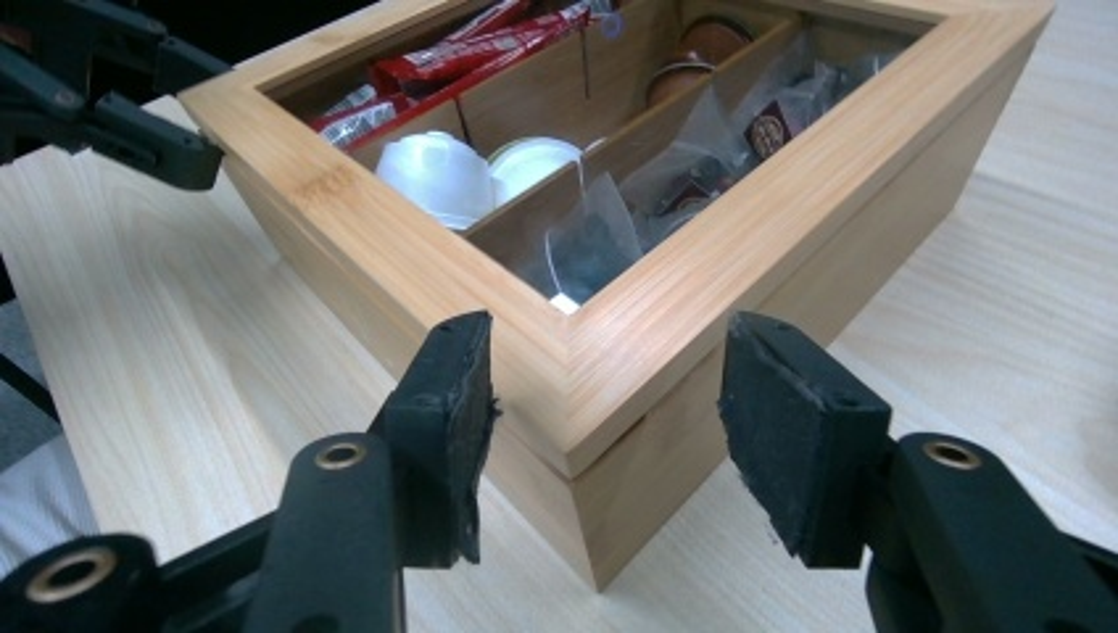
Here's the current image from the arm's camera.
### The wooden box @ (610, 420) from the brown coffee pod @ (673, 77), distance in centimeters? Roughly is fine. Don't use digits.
Twenty centimetres.

